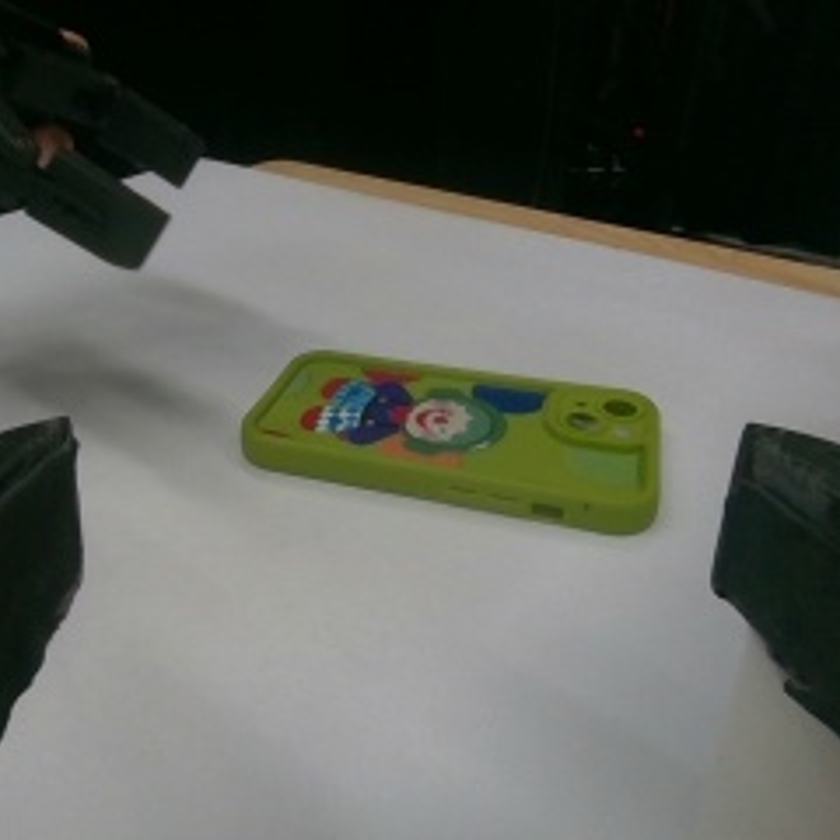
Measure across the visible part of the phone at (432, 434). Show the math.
True span ≈ 15.0 cm
Opposite edges: (252, 409), (660, 467)
Apparent span = √((660 − 252)² + (467 − 409)²) = 412 px
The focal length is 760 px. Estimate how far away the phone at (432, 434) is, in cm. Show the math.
Distance = focal length × true span ÷ apparent span = 760 × 15.0 ÷ 412 = 27.7 cm
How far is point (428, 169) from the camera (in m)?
1.609
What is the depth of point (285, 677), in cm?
20.8
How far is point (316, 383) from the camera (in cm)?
32.2
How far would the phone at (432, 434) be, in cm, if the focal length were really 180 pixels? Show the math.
Distance = focal length × true span ÷ apparent span = 180 × 15.0 ÷ 412 = 6.6 cm
